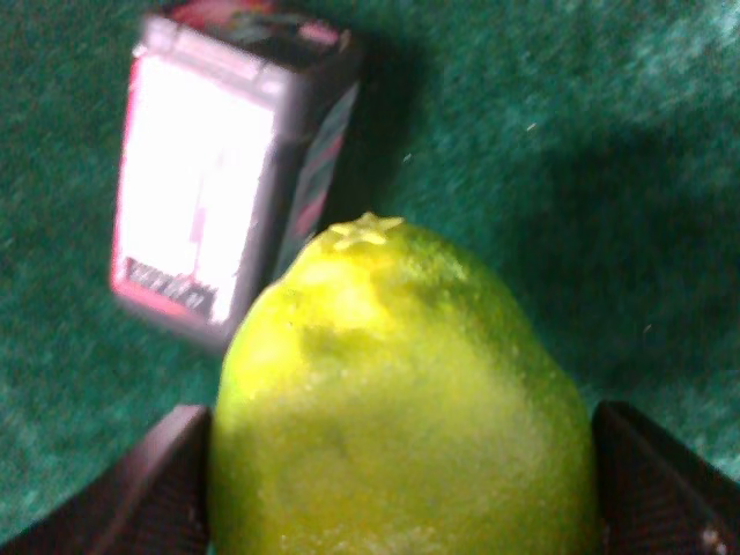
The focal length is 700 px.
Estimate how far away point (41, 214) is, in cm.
22.7
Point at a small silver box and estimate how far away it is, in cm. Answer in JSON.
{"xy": [214, 174], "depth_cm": 15.6}
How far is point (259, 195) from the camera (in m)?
0.156
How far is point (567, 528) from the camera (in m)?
0.095
